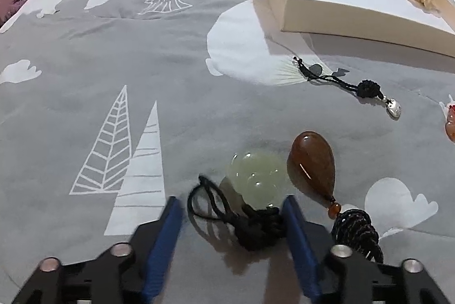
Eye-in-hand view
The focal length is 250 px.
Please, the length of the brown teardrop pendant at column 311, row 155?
It's 1.3 in long.
